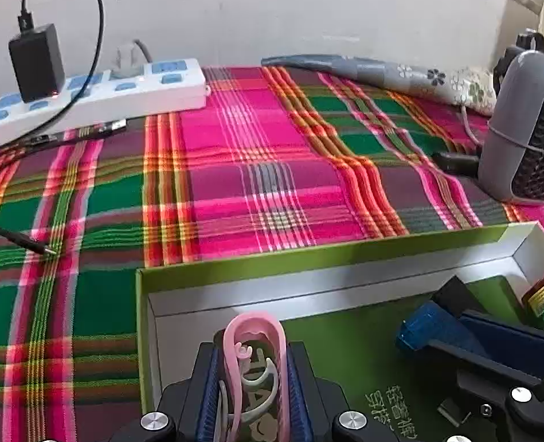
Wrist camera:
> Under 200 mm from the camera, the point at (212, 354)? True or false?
True.
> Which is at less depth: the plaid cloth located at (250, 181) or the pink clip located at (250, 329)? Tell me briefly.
The pink clip is closer to the camera.
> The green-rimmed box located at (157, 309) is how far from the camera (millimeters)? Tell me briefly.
Close to 144 mm.
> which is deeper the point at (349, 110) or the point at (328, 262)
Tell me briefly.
The point at (349, 110), it's more distant.
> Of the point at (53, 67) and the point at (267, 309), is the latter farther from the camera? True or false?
False.
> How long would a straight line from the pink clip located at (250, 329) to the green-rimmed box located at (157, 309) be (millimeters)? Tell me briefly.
Roughly 50 mm in a straight line.
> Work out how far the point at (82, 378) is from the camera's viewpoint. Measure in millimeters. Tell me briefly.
Estimated at 124 mm.
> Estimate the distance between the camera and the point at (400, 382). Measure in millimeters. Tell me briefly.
It's 139 mm away.
